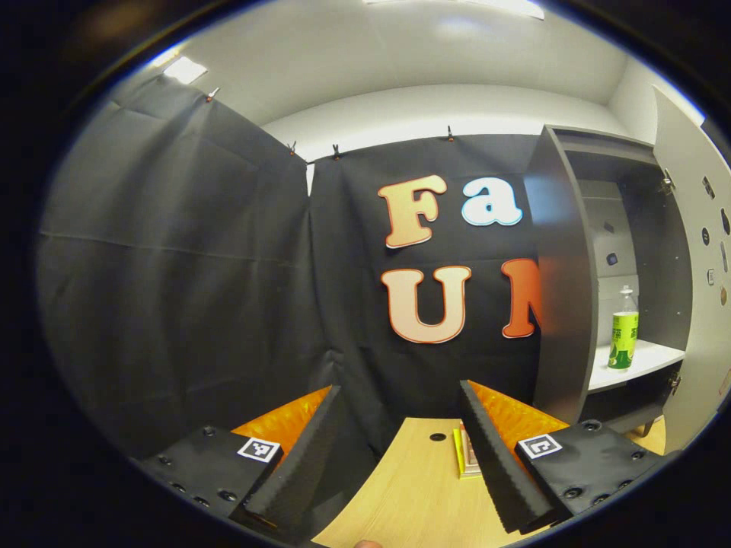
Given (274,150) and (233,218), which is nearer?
(233,218)

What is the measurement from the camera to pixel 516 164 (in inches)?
30.80

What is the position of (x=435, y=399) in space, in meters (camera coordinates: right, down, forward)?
(0.266, 0.581, 0.838)

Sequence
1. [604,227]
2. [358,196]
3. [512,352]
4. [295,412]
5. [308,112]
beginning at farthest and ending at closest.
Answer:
1. [308,112]
2. [358,196]
3. [512,352]
4. [604,227]
5. [295,412]

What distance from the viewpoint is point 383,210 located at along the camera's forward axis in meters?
0.979

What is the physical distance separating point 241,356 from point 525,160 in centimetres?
130.9

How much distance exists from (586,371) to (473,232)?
26.39 inches

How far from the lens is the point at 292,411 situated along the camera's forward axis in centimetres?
10.9

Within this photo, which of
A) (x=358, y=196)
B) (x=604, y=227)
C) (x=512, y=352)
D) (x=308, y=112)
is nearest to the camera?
(x=604, y=227)

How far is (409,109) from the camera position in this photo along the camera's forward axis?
1233 millimetres

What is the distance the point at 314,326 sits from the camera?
2.975ft

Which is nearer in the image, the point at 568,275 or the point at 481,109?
the point at 568,275

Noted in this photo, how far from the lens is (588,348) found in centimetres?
28.6

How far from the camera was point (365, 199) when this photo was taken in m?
1.011

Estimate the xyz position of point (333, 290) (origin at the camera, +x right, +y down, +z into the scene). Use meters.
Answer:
(-0.135, 0.076, 0.996)

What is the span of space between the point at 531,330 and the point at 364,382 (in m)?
0.724

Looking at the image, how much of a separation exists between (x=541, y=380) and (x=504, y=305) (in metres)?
0.336

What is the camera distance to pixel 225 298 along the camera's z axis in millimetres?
561

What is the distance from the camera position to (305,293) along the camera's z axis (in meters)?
0.914

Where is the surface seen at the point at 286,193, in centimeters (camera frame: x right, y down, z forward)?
(-33.0, -36.8, 91.0)

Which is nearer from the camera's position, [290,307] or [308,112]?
[290,307]

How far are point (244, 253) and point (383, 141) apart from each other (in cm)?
90.2

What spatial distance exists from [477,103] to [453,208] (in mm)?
1157
